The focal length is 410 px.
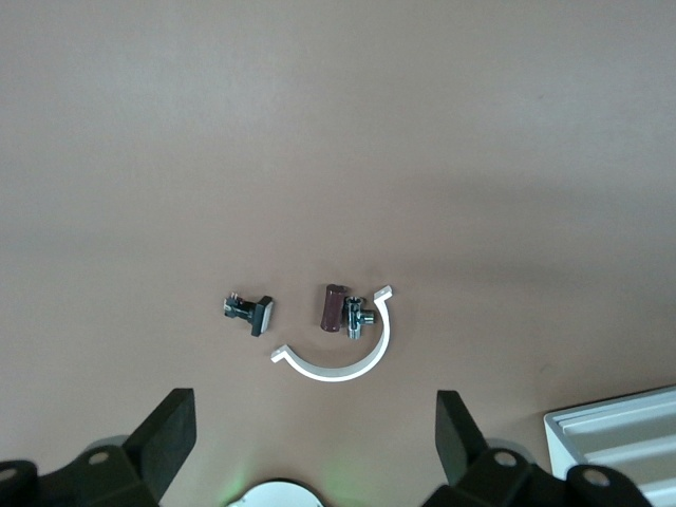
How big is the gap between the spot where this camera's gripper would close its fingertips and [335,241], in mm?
397

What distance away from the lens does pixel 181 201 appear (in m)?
0.538

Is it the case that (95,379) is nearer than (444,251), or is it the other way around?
(444,251)

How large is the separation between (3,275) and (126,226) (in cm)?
19.8

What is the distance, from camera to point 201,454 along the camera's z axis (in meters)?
0.661

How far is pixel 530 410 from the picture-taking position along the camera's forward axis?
0.631 meters

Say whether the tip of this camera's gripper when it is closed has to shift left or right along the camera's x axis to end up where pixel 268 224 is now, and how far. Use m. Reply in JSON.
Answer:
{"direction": "left", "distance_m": 0.086}

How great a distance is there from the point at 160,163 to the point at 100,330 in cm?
26.7

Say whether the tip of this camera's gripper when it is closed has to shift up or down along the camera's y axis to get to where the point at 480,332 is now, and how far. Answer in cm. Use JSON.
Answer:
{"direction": "down", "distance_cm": 4.5}

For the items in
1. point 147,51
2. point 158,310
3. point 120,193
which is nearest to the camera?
point 147,51

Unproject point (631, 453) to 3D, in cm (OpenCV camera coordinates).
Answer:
(38.5, 26.0, 53.9)

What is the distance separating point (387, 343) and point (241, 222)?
0.855 feet

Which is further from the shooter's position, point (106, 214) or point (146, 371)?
point (146, 371)

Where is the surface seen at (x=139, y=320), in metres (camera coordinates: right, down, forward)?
(-0.292, 0.091, 0.591)

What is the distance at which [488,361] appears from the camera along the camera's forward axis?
23.84 inches

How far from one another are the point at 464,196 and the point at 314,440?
440 millimetres

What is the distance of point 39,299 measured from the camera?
1.911ft

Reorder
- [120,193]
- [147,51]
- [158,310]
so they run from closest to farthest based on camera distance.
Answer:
[147,51] → [120,193] → [158,310]

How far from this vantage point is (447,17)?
470 mm

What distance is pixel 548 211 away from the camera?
0.538m

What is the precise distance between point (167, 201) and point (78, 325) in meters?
0.240

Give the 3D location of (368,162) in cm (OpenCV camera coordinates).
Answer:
(3.4, -12.2, 52.0)

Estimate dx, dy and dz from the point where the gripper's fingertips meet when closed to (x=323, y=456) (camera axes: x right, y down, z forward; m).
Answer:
(-0.018, 0.260, 0.496)

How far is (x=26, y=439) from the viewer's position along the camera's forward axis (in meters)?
0.656

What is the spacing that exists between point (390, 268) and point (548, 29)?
344 millimetres

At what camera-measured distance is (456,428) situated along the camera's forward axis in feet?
0.405
